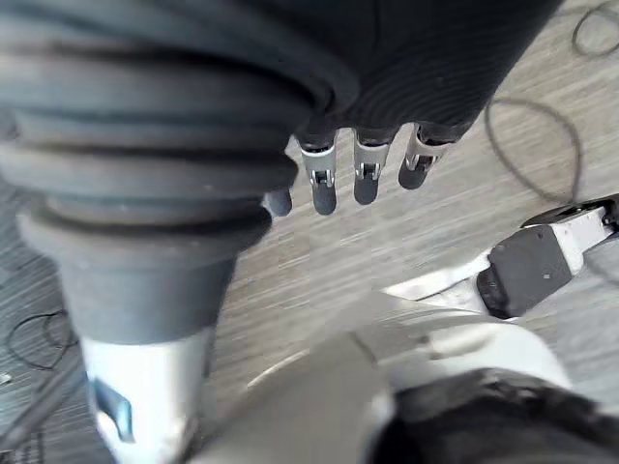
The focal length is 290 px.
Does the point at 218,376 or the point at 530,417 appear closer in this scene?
the point at 530,417

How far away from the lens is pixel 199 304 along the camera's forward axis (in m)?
0.07

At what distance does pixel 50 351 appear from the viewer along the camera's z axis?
2.825 feet

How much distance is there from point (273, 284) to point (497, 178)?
0.49 m

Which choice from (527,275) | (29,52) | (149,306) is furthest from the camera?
(527,275)

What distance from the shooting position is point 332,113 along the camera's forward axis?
3.58 inches

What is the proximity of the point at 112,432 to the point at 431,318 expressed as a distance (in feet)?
0.45

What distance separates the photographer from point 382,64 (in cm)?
7.1

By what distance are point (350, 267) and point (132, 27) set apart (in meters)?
0.59

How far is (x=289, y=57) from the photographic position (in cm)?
5.2

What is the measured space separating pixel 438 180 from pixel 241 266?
1.511ft

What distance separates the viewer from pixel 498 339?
0.13m

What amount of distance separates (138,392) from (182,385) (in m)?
0.01

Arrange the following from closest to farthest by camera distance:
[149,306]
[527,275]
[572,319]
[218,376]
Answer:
1. [149,306]
2. [527,275]
3. [572,319]
4. [218,376]

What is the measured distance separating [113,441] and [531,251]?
0.37 meters

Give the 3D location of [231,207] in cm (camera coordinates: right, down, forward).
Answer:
(-1.5, -0.8, 6.3)

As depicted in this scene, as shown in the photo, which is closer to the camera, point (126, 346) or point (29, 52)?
point (29, 52)

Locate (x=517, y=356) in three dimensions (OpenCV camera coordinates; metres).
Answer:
(0.094, 0.049, 0.126)

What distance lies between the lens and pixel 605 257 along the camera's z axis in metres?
0.49

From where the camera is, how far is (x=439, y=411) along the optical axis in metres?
0.09

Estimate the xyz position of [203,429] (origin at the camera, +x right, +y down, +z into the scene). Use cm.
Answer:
(-3.1, 5.8, 9.2)

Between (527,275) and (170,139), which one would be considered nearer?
(170,139)

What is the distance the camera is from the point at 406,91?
87mm
